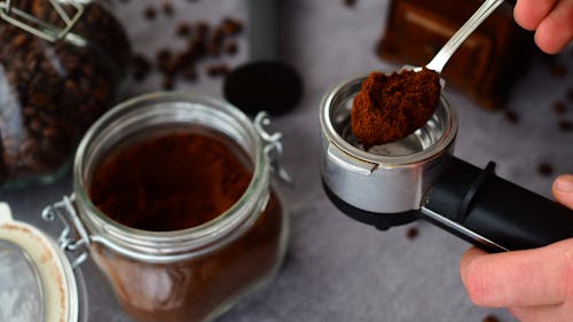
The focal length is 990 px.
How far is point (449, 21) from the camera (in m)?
0.599
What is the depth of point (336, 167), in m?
0.442
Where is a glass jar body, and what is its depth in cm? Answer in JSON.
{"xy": [186, 251], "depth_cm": 48.1}
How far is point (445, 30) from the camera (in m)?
0.603
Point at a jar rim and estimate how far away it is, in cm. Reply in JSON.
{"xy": [181, 234], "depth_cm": 47.0}
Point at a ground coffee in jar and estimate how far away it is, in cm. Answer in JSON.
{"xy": [170, 181], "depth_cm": 52.6}
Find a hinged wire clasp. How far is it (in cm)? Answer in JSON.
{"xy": [272, 147], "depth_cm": 52.1}
